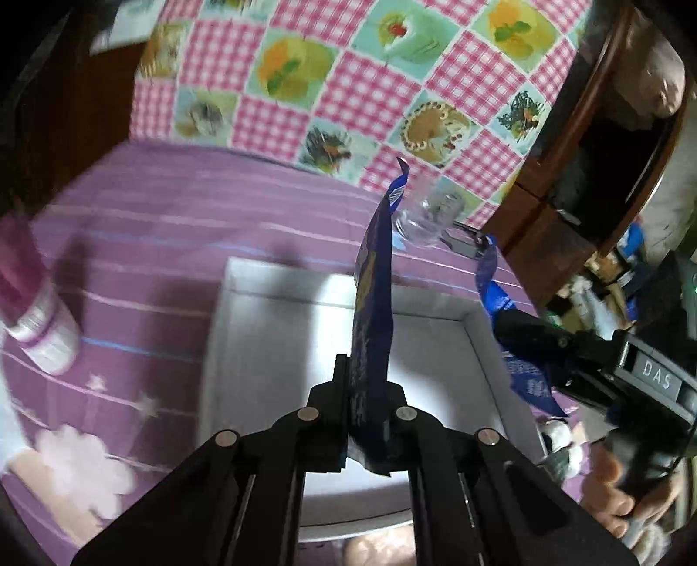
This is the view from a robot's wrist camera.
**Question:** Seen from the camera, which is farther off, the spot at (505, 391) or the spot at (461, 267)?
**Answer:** The spot at (461, 267).

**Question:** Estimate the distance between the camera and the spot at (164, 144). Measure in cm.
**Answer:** 34.1cm.

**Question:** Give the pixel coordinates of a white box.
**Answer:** (262, 279)

